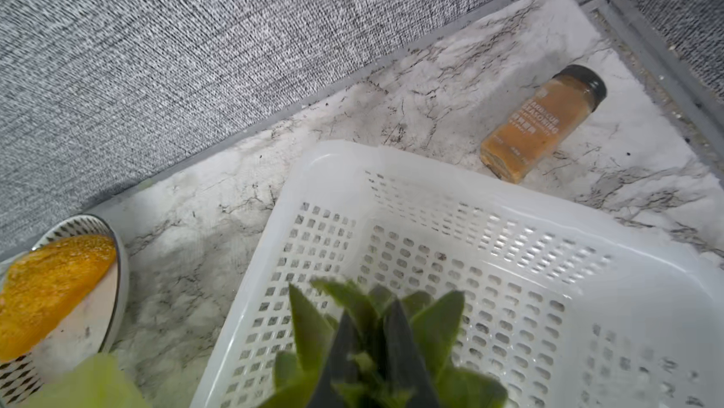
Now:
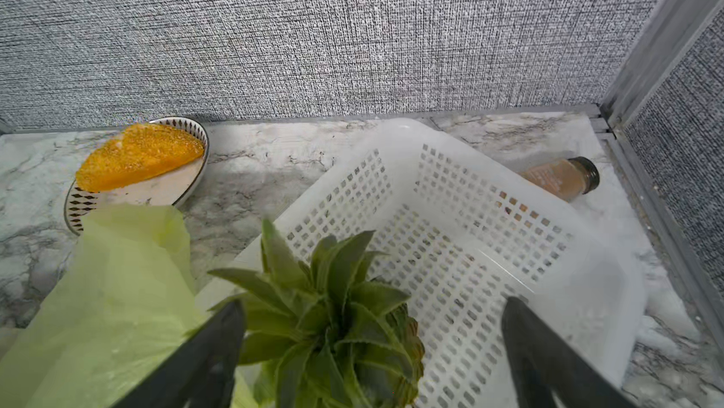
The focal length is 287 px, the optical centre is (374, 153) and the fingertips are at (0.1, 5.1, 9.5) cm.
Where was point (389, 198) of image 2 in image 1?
[354, 230]
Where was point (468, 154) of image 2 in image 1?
[425, 167]
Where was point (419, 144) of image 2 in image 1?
[359, 171]
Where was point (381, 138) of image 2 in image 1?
[308, 175]
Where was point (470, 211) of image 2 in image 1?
[458, 226]
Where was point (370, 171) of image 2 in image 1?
[314, 218]
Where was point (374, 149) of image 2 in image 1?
[304, 200]
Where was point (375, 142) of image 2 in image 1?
[303, 184]
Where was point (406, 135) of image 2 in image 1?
[337, 165]
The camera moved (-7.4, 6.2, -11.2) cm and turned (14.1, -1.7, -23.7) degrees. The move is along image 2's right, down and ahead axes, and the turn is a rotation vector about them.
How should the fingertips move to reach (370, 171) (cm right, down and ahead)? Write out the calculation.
Same point in image 1: (314, 218)
Lens distortion: small
Without the rotation = (314, 218) rotated by (-14.1, 1.7, 23.7) degrees = (281, 264)
Disparity in y = 264 − 171 = 93 px
Pixels from centre = 264 − 153 = 111 px
Depth = (focal length × move down − pixels from centre × move ahead) / disparity = (287 × 6.2 − 111 × (-11.2)) / 93 = (1779.4 − (-1243.2)) / 93 = 3022.6 / 93 = 32.5 cm
Right of the camera ≈ -0.4 cm
Down from the camera ≈ 1.8 cm
From the fingertips = (right, down, depth) − fingertips = (-0.4, 1.8, 32.5) − (0.1, 5.1, 9.5) = (-0.5, -3.3, 23.0) cm
Is that point where the fingertips would close? no
